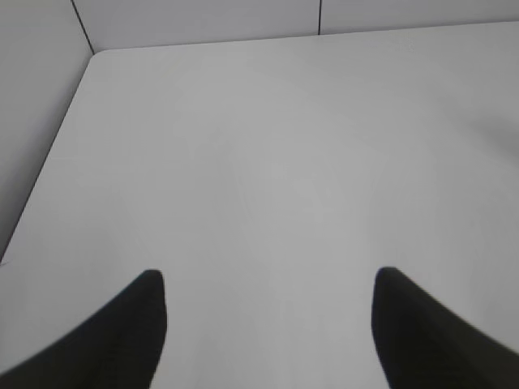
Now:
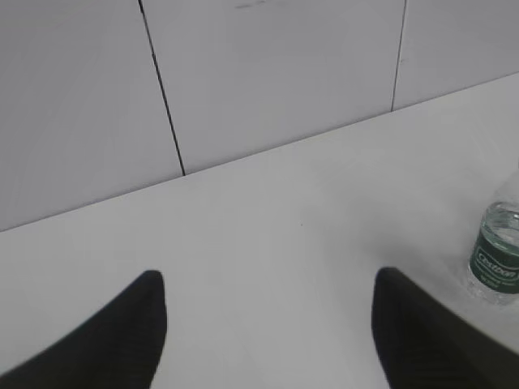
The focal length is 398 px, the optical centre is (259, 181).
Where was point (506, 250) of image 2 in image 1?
out of view
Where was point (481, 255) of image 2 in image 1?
out of view
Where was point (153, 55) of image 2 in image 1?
out of view
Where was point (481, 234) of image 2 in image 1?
out of view
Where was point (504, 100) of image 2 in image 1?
out of view
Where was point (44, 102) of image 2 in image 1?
out of view
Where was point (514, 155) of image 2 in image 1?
out of view
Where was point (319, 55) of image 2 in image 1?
out of view
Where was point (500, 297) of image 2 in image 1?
out of view
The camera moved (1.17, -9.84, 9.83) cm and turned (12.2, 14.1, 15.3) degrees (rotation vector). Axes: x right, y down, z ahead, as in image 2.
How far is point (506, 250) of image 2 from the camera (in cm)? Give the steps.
In image 1: out of view, so can't triangulate
Depth by eye: about 37.0 cm
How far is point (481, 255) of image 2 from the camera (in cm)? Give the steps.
In image 1: out of view, so can't triangulate
Depth by eye: about 39.8 cm
